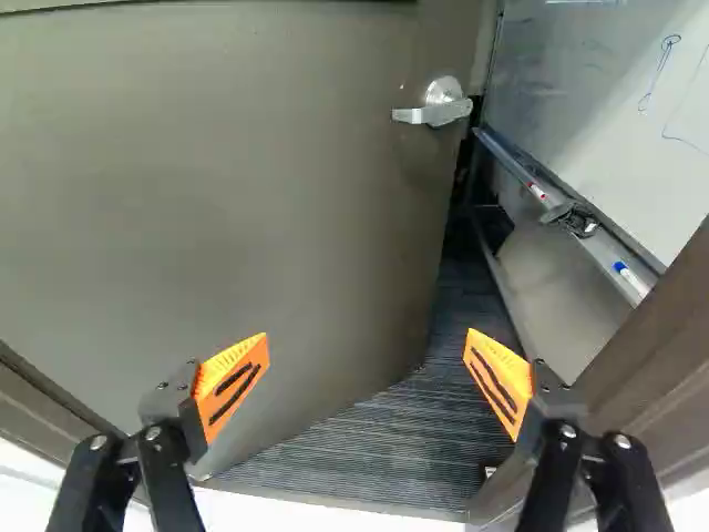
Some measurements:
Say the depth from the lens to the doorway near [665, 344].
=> About 21.8 cm.
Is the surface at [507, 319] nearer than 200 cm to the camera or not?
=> Yes.
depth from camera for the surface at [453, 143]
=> About 57.9 cm.
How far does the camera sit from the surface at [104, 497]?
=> About 8.9 cm.
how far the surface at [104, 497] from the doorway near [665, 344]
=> About 37.2 cm.
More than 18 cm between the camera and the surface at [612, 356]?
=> Yes.
